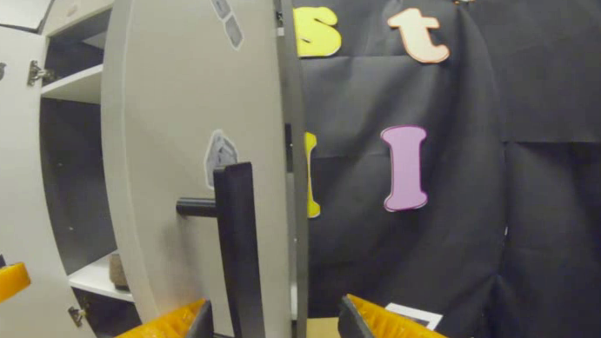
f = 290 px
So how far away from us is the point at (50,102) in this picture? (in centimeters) Roughly 39.1cm
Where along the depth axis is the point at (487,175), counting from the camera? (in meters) Roughly 0.806m
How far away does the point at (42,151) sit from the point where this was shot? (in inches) Roughly 14.7in
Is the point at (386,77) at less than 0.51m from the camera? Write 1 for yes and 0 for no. 0
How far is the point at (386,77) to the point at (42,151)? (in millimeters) Roughly 940mm
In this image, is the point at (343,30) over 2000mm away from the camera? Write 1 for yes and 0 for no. 0
